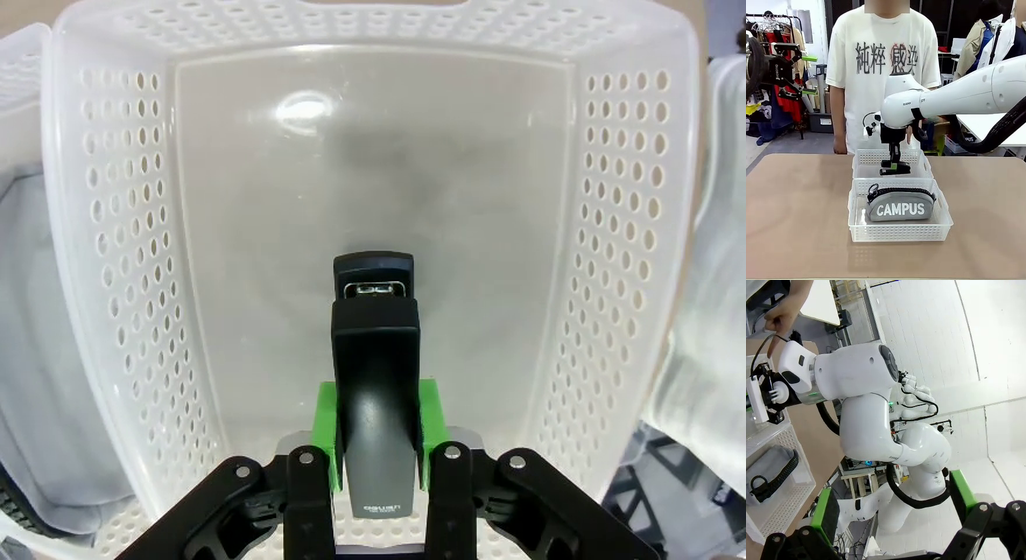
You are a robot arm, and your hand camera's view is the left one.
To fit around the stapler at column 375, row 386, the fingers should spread 1.0 inches.
